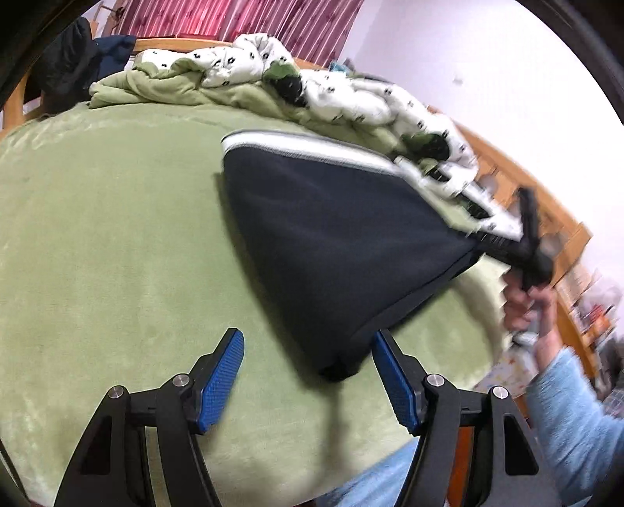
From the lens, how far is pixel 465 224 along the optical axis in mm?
677

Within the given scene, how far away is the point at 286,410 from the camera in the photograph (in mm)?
136

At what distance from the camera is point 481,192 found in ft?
3.37

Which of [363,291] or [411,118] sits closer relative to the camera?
[363,291]

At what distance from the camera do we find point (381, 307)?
15.0 cm

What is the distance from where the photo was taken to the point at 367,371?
17.9cm

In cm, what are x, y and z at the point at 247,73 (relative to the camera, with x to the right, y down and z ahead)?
(-19.4, -63.1, 55.7)

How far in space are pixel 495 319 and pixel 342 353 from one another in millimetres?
389

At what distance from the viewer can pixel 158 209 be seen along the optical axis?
214 mm

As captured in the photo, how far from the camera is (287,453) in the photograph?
11.6cm

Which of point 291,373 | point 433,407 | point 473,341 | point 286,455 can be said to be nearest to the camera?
point 433,407

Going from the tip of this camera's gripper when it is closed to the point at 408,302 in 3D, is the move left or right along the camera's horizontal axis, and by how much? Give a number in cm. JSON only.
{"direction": "right", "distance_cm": 7.3}

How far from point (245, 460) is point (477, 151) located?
160.2 centimetres

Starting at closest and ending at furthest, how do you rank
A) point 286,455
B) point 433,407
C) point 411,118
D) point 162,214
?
point 433,407 < point 286,455 < point 162,214 < point 411,118

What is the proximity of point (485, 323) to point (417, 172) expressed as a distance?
0.64 meters

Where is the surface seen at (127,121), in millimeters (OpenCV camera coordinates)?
(-422, -349, 358)

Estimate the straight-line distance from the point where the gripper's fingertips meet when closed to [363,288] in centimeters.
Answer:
5.1

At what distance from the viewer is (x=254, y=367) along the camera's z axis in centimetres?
14.9

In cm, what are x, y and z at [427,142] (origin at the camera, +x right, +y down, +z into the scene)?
(43.2, -46.3, 70.0)

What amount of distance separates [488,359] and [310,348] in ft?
0.95

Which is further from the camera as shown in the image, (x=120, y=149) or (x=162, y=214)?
(x=120, y=149)

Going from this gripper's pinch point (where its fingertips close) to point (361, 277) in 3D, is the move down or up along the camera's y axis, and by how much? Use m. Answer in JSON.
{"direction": "up", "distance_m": 0.031}

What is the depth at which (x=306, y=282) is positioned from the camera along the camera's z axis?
0.505ft

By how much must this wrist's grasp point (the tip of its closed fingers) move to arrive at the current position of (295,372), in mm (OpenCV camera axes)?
(-9, 36, 27)

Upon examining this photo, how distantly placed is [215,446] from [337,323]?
105 mm

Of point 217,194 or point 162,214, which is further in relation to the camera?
point 217,194

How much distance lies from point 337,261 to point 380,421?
127 mm
